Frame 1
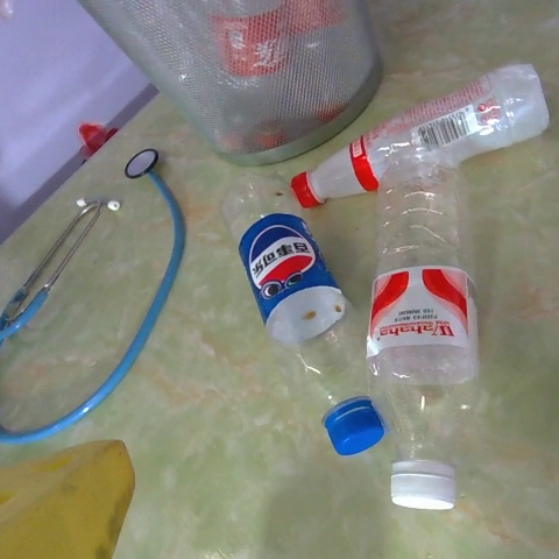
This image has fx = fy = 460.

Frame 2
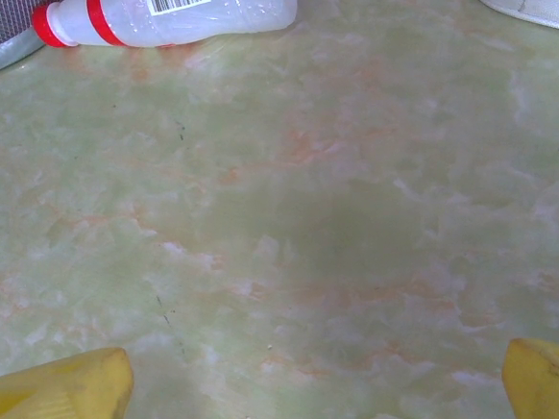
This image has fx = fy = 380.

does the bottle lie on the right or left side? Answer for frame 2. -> Left.
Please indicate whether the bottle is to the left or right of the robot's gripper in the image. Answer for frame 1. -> Right.
